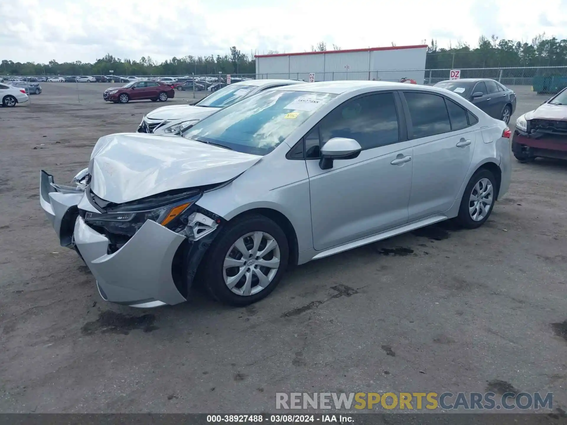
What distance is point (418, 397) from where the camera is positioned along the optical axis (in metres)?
2.96

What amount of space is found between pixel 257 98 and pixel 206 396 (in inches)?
129

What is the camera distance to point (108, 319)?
12.6 feet

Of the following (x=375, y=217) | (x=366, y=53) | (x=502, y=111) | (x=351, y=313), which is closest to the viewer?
(x=351, y=313)

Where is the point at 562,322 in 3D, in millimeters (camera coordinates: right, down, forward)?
(2170, 855, 3811)

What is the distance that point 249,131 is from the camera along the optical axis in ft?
14.9

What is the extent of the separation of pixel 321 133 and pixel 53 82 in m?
83.2

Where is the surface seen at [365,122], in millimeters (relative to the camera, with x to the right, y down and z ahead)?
(777, -859, 4668)

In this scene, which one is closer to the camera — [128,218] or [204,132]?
[128,218]

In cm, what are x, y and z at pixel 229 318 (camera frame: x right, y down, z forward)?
(-42, 83, 384)

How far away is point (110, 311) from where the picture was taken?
13.0 ft

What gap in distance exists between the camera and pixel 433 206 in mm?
5301

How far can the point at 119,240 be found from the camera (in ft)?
11.7

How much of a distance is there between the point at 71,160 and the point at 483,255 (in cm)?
877

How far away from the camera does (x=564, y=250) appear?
5316 mm

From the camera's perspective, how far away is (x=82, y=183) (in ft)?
15.2

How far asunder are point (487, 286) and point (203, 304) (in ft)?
8.29

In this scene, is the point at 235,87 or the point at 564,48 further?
the point at 564,48

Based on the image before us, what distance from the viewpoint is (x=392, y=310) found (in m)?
3.98

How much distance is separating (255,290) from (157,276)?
2.95 feet

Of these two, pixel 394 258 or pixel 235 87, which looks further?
pixel 235 87

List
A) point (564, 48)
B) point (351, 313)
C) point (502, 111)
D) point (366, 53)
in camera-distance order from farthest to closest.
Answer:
1. point (564, 48)
2. point (366, 53)
3. point (502, 111)
4. point (351, 313)

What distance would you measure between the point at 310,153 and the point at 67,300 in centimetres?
241
